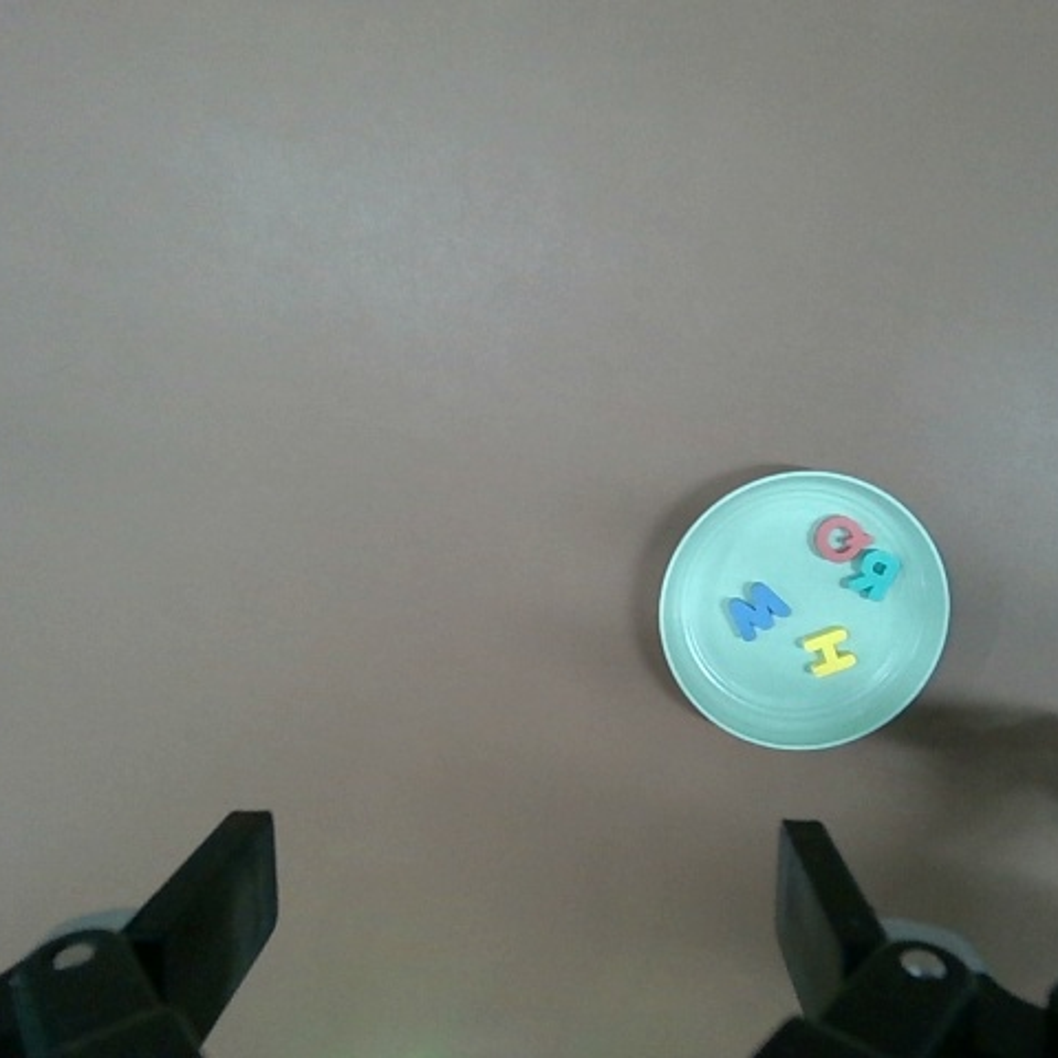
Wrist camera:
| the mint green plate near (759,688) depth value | 0.62 meters |
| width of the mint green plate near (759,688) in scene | 0.20 meters |
